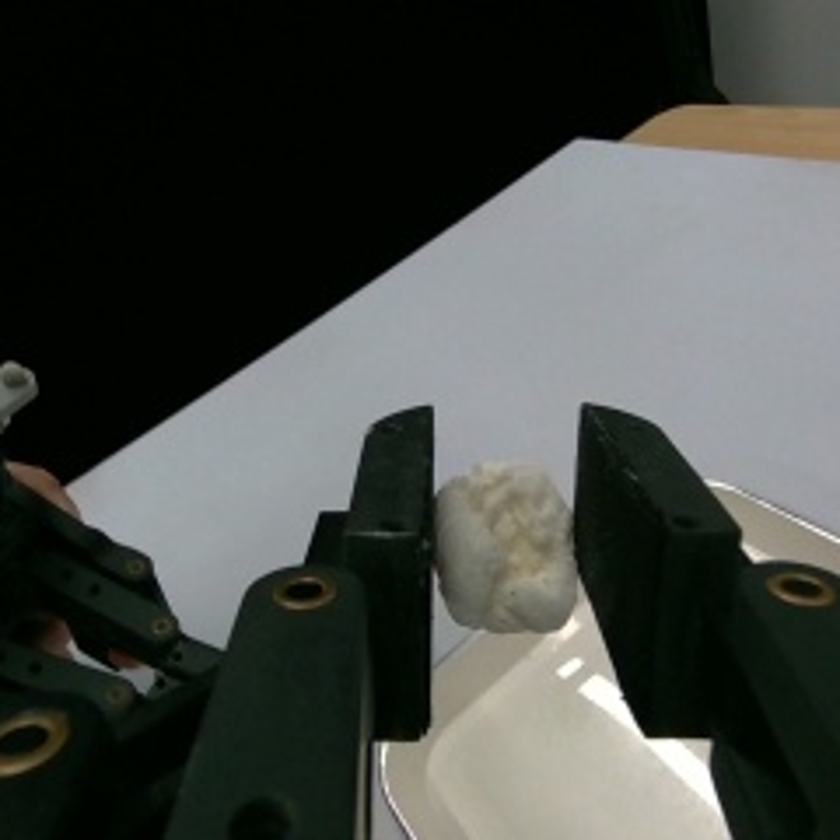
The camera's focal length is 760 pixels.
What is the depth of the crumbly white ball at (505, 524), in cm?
9.0
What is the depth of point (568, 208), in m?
0.532
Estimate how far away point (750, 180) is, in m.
0.456
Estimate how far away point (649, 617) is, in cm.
7.4
